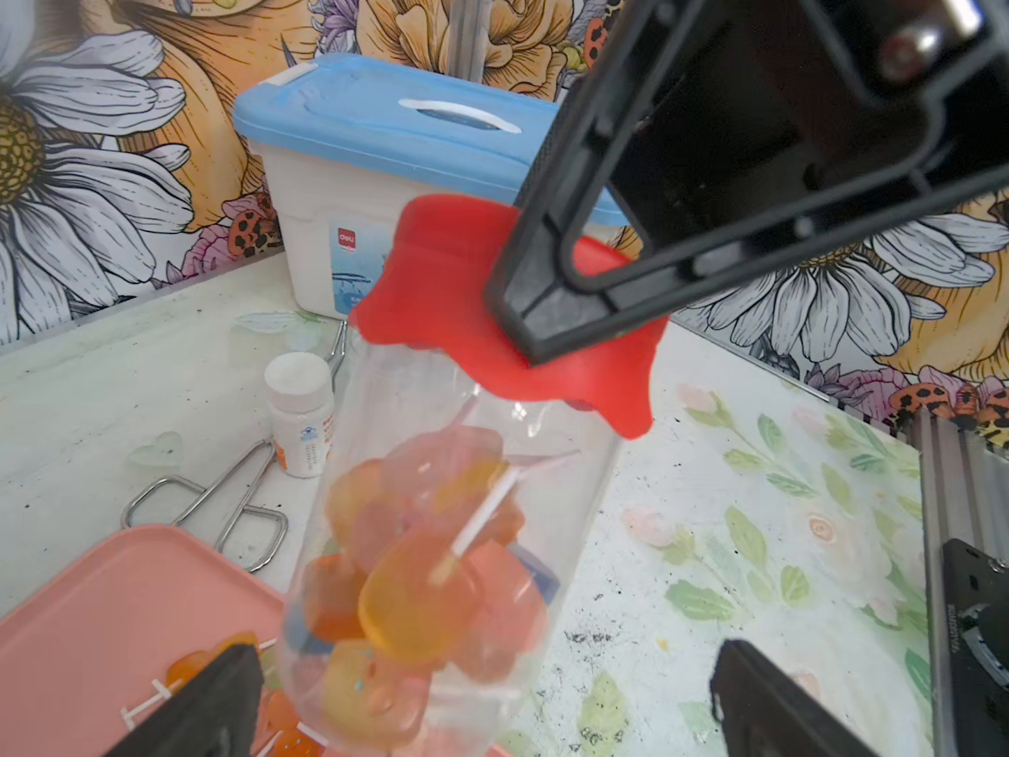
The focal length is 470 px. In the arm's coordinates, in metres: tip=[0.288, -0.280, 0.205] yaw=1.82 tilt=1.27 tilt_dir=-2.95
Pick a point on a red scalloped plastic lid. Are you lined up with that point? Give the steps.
Red scalloped plastic lid: at (425, 307)
Spot straight below the gripper: (483, 691)
Error right in the picture ≈ -0.022 m
Error up in the picture ≈ 0.042 m
Picture right, in the arm's axes = (cos(yaw), sin(yaw)) = (cos(1.82), sin(1.82)) = (-0.247, 0.969)
Picture up, in the arm's axes = (-sin(yaw), cos(yaw)) = (-0.969, -0.247)
Move = error right · picture right + error up · picture up = -0.022 · (-0.247, 0.969) + 0.042 · (-0.969, -0.247) = (-0.035, -0.032) m
Target = tip + move = (0.288, -0.280) + (-0.035, -0.032) = (0.253, -0.312) m
Distance to move = √((-0.035)² + (-0.032)²) = 0.047 m
Lined up (within 0.02 m)? 0.047 ≥ 0.02, so no
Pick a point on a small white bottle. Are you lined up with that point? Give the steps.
Small white bottle: at (295, 374)
Spot straight below the gripper: (483, 691)
Error right in the picture ≈ -0.111 m
Error up in the picture ≈ 0.207 m
Picture right, in the arm's axes = (cos(yaw), sin(yaw)) = (cos(1.82), sin(1.82)) = (-0.247, 0.969)
Picture up, in the arm's axes = (-sin(yaw), cos(yaw)) = (-0.969, -0.247)
Move = error right · picture right + error up · picture up = -0.111 · (-0.247, 0.969) + 0.207 · (-0.969, -0.247) = (-0.173, -0.159) m
Target = tip + move = (0.288, -0.280) + (-0.173, -0.159) = (0.115, -0.439) m
Distance to move = √((-0.173)² + (-0.159)²) = 0.235 m
Lined up (within 0.02 m)? 0.235 ≥ 0.02, so no
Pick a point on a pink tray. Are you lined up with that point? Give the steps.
Pink tray: at (11, 721)
Spot straight below the gripper: (483, 691)
Error right in the picture ≈ -0.204 m
Error up in the picture ≈ 0.030 m, ignoring height (the point only appears below the landing spot because of the viewpoint)
Picture right, in the arm's axes = (cos(yaw), sin(yaw)) = (cos(1.82), sin(1.82)) = (-0.247, 0.969)
Picture up, in the arm's axes = (-sin(yaw), cos(yaw)) = (-0.969, -0.247)
Move = error right · picture right + error up · picture up = -0.204 · (-0.247, 0.969) + 0.030 · (-0.969, -0.247) = (0.021, -0.205) m
Target = tip + move = (0.288, -0.280) + (0.021, -0.205) = (0.309, -0.485) m
Distance to move = √(0.021² + (-0.205)²) = 0.206 m
Lined up (within 0.02 m)? 0.206 ≥ 0.02, so no
